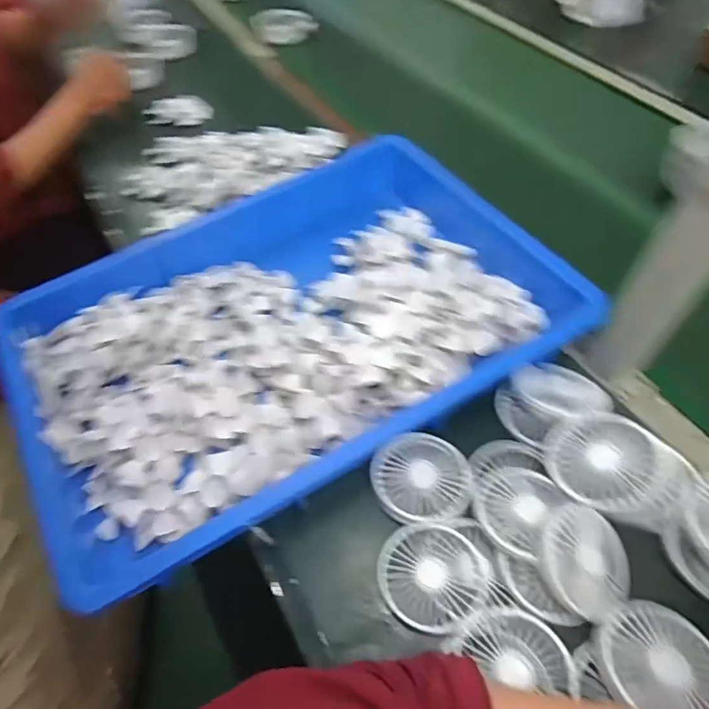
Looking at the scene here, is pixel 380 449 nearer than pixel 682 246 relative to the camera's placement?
No

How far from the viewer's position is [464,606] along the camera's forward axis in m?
0.429

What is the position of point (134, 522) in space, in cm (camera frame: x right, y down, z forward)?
(-21.0, 16.1, 45.4)

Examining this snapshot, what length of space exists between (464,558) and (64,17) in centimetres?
126.8

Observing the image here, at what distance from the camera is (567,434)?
1.645 feet

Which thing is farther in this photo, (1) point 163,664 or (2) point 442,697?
(1) point 163,664

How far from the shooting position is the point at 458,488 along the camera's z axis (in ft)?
1.599

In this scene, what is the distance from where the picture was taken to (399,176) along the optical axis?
0.749 meters

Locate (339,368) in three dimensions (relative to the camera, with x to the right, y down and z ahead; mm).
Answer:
(-18, 15, 513)

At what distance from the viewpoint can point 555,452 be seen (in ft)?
1.642

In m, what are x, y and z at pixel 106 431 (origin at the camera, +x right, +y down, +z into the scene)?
(-0.252, 0.079, 0.484)

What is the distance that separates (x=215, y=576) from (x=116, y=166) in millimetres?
891

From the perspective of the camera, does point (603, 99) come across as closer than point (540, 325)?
No

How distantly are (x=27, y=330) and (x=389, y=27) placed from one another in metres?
0.993

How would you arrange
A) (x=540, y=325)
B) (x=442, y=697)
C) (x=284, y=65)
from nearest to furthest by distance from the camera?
(x=442, y=697) < (x=540, y=325) < (x=284, y=65)

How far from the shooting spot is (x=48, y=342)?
547 millimetres

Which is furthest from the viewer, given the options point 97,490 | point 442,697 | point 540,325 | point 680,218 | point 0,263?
point 0,263

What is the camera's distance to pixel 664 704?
37.9cm

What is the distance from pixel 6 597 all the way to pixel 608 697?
2.807 feet

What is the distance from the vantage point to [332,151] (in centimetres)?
82.0

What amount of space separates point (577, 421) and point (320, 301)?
11.90 inches

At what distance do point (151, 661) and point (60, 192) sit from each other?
3.137ft

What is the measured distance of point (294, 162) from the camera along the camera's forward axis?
76.5cm
